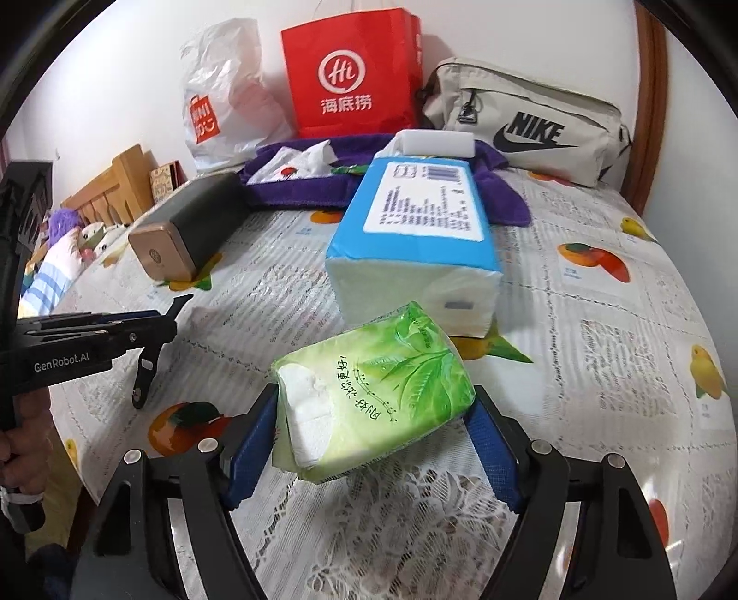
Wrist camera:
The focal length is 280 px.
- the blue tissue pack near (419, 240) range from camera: 136 millimetres.
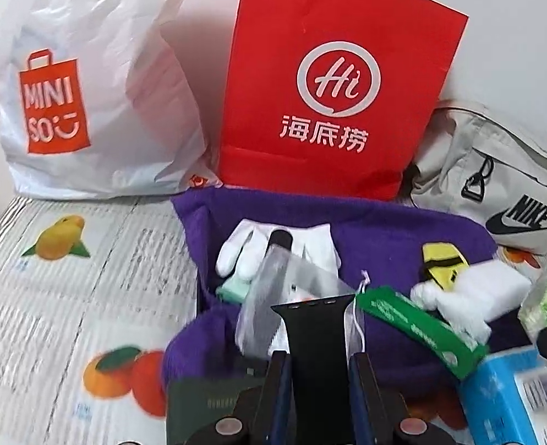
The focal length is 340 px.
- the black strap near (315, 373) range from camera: 111 millimetres.
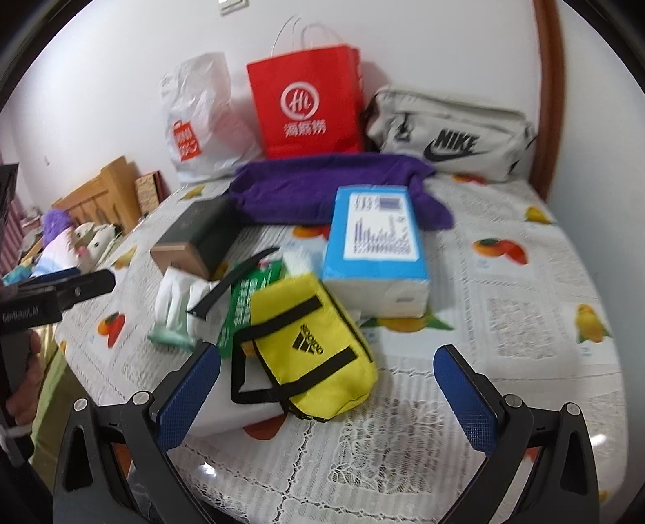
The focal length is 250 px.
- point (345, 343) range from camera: 177 millimetres.
